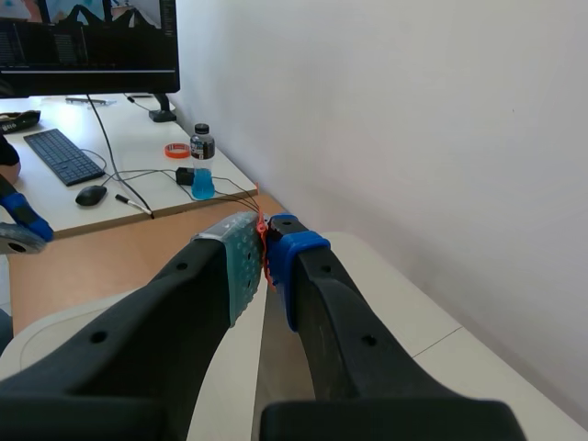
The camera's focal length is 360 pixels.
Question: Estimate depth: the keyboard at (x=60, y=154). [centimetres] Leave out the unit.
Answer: 117.1

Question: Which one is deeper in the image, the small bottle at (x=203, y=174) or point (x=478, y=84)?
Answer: small bottle at (x=203, y=174)

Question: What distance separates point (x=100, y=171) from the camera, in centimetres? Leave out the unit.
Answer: 111.9

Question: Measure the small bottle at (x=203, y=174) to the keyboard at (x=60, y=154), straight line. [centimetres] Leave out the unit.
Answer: 51.7

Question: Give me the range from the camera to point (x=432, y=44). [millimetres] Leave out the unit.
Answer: 599

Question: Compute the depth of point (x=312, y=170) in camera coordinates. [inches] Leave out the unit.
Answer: 37.8

